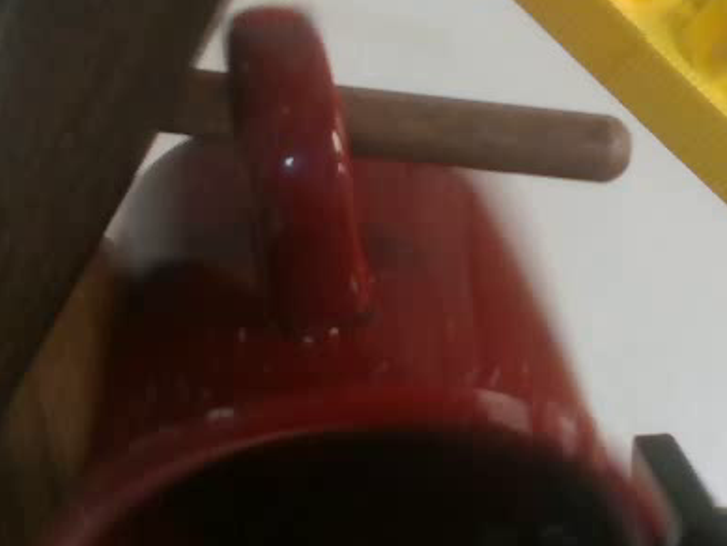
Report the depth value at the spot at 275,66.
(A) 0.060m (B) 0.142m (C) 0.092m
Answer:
B
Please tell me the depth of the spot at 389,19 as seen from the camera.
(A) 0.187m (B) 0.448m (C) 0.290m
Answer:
B
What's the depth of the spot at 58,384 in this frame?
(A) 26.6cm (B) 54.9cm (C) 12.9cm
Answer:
A
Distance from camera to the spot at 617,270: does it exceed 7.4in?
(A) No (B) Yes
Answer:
B
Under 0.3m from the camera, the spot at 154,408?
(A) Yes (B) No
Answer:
A
